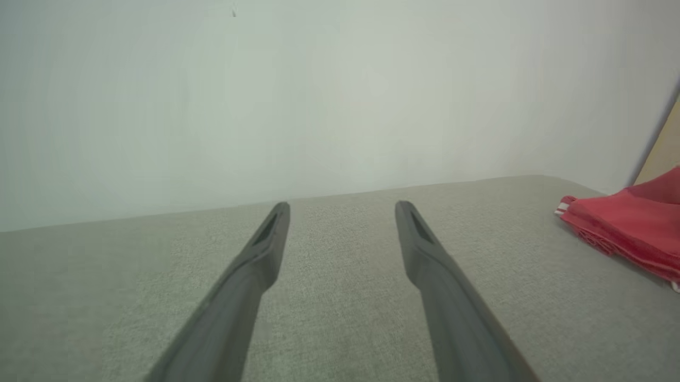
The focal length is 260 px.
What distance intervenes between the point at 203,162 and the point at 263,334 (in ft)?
1.27

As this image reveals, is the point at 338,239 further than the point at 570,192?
No

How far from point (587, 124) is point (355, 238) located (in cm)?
92.5

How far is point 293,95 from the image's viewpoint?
1.517 feet

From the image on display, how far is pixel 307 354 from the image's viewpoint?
0.15 m

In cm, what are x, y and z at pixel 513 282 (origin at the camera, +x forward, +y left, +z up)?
(21.9, -15.1, -6.9)

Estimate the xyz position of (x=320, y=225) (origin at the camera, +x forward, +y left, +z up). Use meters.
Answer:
(0.279, 0.020, -0.024)

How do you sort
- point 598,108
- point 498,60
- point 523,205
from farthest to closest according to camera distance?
point 598,108, point 498,60, point 523,205

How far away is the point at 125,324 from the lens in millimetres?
161

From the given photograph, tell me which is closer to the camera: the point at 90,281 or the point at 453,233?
the point at 90,281

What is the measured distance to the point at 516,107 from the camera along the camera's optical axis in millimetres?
636

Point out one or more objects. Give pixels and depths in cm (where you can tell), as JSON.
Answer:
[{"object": "pale wall", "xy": [265, 95], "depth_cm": 44.6}, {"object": "garment", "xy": [627, 222]}]

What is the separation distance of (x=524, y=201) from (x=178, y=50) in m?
0.56

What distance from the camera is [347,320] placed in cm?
17.7

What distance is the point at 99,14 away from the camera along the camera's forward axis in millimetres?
328

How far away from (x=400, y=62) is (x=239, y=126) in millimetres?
327

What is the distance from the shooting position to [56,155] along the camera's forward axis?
14.91 inches

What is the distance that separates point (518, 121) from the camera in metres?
0.66
